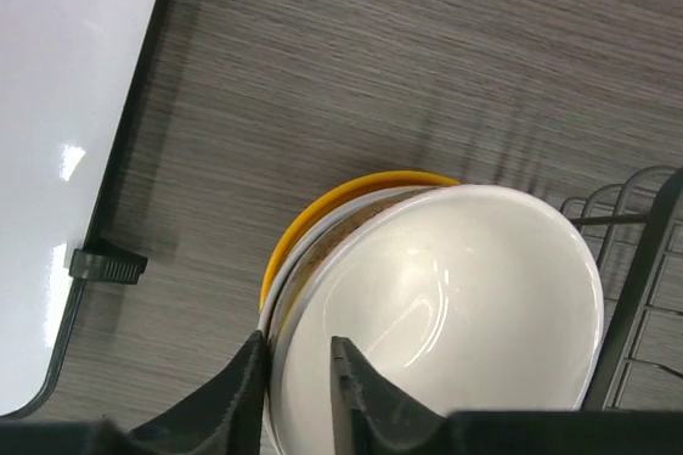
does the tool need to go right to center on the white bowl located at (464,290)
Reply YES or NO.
YES.
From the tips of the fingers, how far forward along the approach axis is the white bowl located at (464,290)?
It's 31 mm.
